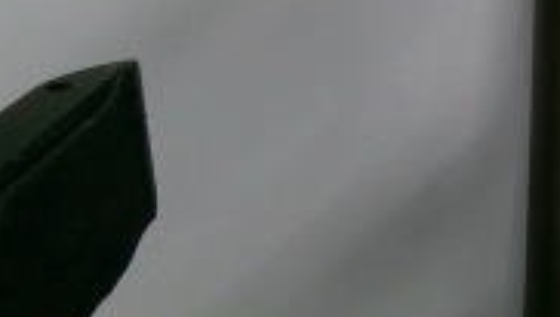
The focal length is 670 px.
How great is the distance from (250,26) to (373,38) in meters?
0.03

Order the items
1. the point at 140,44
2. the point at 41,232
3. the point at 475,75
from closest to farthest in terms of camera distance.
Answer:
the point at 41,232 < the point at 475,75 < the point at 140,44

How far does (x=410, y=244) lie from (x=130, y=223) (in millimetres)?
73

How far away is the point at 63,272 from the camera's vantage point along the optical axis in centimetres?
8.0

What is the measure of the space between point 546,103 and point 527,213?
2.3cm

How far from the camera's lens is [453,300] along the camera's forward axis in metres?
0.14

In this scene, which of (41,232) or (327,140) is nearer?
(41,232)

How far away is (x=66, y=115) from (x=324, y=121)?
0.08 meters

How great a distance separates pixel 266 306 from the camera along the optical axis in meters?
0.15

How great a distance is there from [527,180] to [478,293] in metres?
0.03

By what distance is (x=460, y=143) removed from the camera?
144 millimetres

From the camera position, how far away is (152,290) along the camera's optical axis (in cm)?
16.2

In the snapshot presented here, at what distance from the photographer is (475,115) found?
0.469 feet

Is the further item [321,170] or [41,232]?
[321,170]

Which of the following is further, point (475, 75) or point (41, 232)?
point (475, 75)

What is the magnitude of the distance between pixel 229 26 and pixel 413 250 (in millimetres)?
66

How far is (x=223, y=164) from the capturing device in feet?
0.52

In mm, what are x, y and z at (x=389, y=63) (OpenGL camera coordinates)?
(25, 21, -148)

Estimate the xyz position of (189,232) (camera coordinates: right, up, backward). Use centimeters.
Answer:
(-1.9, -1.6, -16.0)

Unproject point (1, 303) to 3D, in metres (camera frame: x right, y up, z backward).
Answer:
(-0.025, -0.013, -0.071)

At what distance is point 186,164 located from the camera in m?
0.16

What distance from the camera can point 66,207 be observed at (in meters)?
0.08

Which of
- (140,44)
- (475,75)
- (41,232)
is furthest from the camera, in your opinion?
(140,44)
